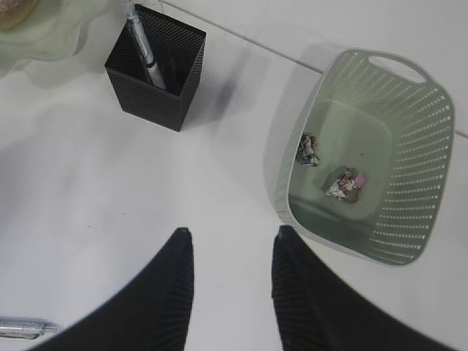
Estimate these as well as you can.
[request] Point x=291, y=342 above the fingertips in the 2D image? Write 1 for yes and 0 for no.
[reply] 0
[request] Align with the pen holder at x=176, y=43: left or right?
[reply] left
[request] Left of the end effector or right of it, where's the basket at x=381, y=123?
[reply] right
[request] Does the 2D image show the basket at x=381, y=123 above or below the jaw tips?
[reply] above
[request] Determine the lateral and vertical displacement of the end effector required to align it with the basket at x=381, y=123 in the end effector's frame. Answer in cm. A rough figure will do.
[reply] right by 20 centimeters / down by 8 centimeters
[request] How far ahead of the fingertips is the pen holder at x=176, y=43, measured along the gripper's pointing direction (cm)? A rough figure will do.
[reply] around 29 centimeters
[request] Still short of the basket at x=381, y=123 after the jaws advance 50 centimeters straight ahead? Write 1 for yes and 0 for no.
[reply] 0
